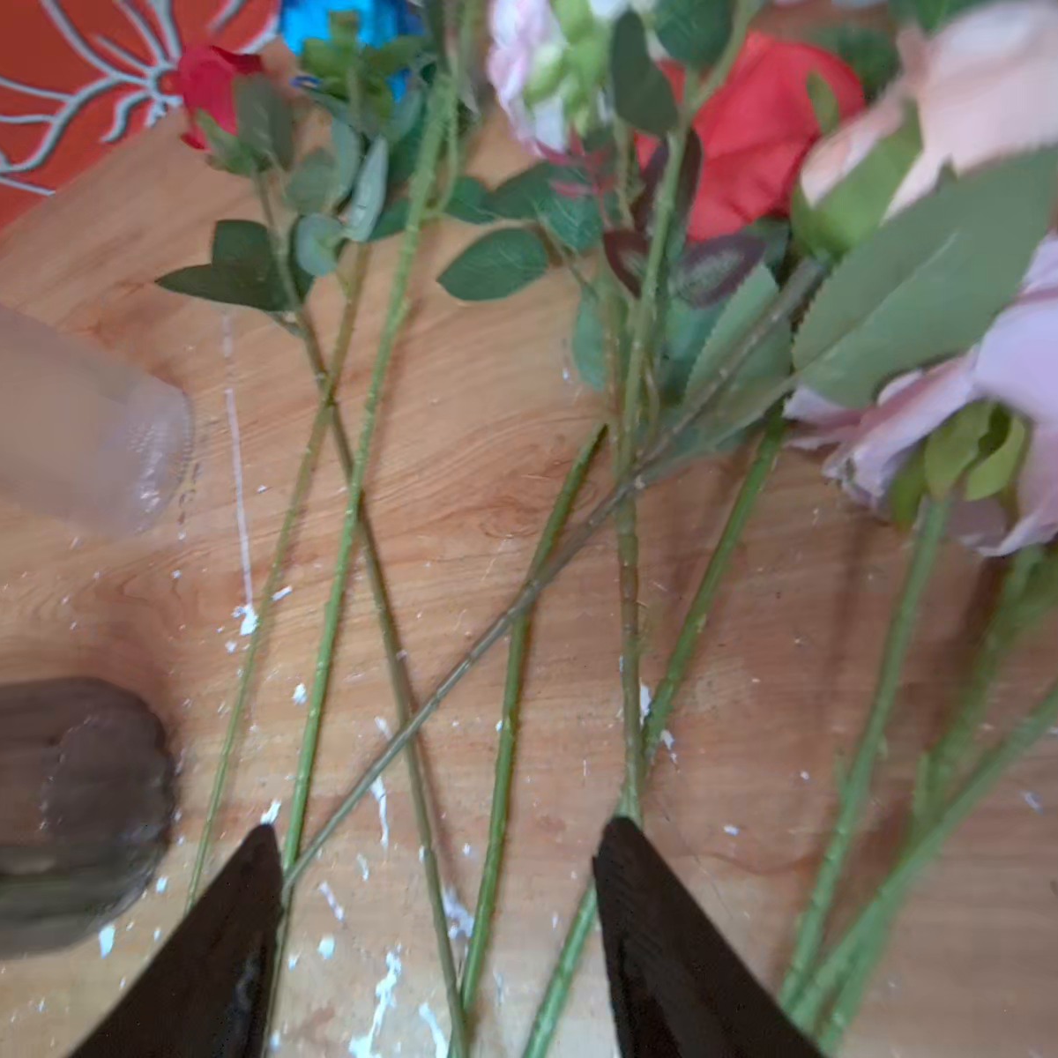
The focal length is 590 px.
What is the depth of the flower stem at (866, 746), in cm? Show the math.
Actual size ≈ 12.4 cm
Opposite edges: (792, 994), (942, 498)
Apparent size = sqrt((942 - 792)^2 + (994 - 498)^2) = 518 px
Depth = focal length * actual size / apparent size = 590 * 12.4 / 518 = 14.1 cm
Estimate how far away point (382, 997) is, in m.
0.200
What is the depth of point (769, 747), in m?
0.171
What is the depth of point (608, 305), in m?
0.200
